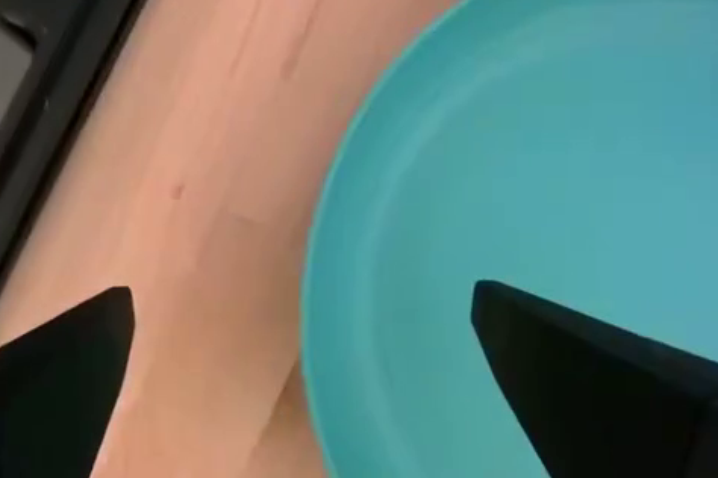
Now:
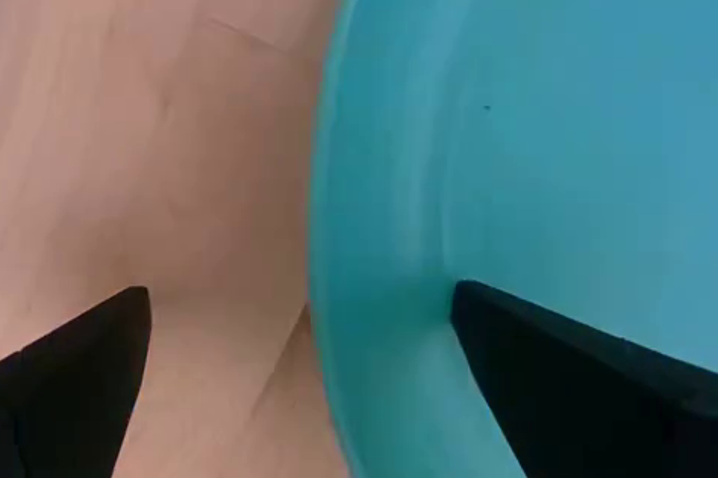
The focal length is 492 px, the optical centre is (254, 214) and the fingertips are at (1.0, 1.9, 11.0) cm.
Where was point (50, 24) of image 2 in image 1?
[139, 216]
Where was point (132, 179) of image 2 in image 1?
[177, 304]
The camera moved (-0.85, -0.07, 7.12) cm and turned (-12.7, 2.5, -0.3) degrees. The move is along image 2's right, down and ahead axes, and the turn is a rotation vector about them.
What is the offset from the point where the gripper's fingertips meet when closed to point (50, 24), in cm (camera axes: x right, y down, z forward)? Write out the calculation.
In image 1: (139, 216)
Lens distortion: small
With the camera's turn undone = (139, 216) rotated by (12.7, -2.5, 0.3) degrees = (113, 104)
Disparity in y = 104 − 24 = 80 px
Pixels from centre = 104 − 214 = -110 px
Depth = (focal length × move down − pixels from centre × move ahead) ÷ disparity = (492 × (-0.07) − (-110) × 7.12) ÷ 80 = (-34.44 − (-783.2)) ÷ 80 = 748.76 ÷ 80 = 9.4 cm
Right of the camera = (x − centre x) × depth ÷ focal length = (50 − 254) × 9.4 ÷ 492 = -3.9 cm
Down from the camera = (y − centre y) × depth ÷ focal length = (24 − 214) × 9.4 ÷ 492 = -3.6 cm
Offset = (right, down, depth) − fingertips = (-3.9, -3.6, 9.4) − (1.0, 1.9, 11.0) = (-4.9, -5.5, -1.6) cm
Is that point where the fingertips would close? no
